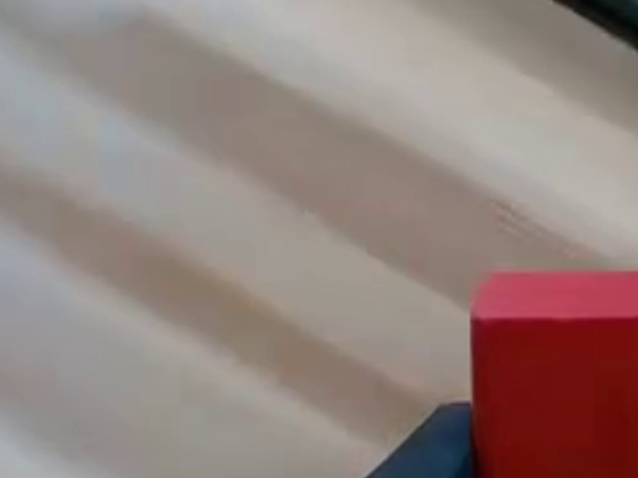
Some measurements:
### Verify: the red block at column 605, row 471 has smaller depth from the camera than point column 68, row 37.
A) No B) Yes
B

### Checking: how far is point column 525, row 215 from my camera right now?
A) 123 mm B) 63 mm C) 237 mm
C

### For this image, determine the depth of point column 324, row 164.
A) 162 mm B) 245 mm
B

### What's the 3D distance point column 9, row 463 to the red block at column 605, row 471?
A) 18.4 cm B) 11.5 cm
A

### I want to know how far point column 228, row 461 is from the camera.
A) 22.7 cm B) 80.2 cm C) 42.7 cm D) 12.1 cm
A

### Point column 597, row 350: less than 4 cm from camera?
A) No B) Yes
A

